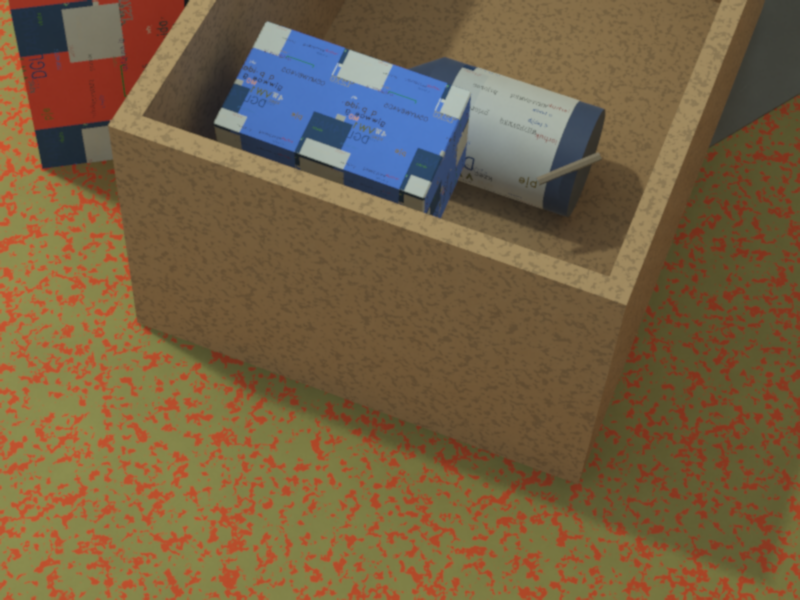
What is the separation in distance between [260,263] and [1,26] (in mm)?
322

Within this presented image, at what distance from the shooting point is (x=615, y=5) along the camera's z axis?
3.672ft

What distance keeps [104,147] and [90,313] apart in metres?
0.110

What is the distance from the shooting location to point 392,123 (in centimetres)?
88.3

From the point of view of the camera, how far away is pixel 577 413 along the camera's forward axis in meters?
0.870

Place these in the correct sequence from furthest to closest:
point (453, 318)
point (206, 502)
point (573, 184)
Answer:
1. point (573, 184)
2. point (206, 502)
3. point (453, 318)

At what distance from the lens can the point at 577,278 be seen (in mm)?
791

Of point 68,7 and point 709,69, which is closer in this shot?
point 709,69

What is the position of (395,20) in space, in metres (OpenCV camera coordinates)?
(-0.003, -0.177, 1.104)

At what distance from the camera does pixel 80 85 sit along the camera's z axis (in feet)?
3.207

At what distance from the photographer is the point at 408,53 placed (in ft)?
3.571

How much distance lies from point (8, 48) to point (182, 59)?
10.32 inches

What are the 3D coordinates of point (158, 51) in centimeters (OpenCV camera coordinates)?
(-11.9, -12.3, 85.8)

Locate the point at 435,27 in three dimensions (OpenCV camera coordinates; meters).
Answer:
(0.022, -0.172, 1.102)

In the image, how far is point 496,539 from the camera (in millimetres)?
906

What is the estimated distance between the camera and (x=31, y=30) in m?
0.934

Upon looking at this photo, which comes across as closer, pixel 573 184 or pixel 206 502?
pixel 206 502

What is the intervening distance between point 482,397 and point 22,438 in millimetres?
247

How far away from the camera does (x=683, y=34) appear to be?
3.634 ft

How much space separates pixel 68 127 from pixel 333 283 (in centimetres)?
23.1

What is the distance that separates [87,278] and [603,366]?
0.320 m

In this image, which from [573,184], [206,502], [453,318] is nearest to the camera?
[453,318]
